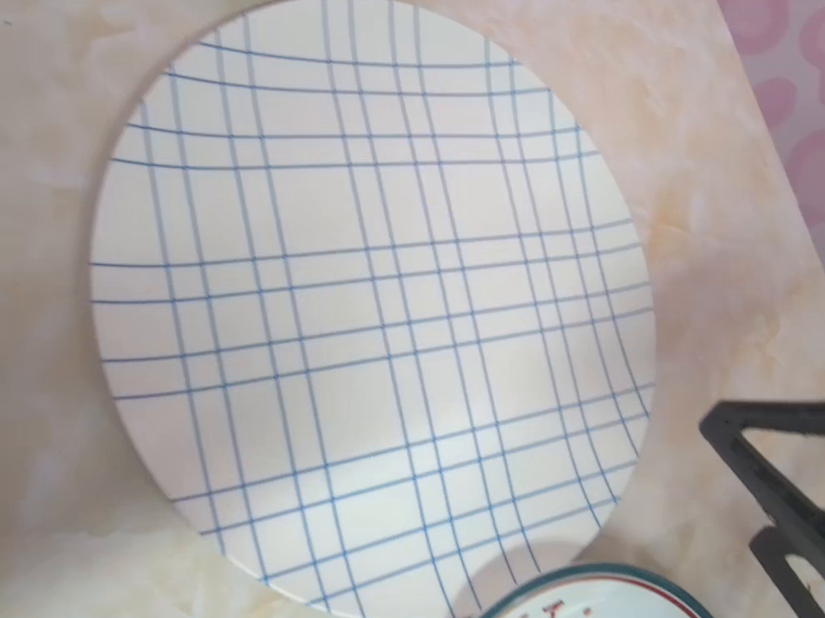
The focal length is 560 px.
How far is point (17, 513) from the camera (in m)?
0.184
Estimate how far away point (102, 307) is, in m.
0.194
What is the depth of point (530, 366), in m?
0.265
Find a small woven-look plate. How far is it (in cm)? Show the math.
Position in the image: (373, 283)
Edge pixels: (216, 30), (524, 580)
Size in pixels = √((524 - 216)² + (580 - 30)²) = 630 px
Real size ≈ 24.6 cm
Depth = focal length · real size / size in pixels = 560 · 24.6 / 630 = 21.9 cm
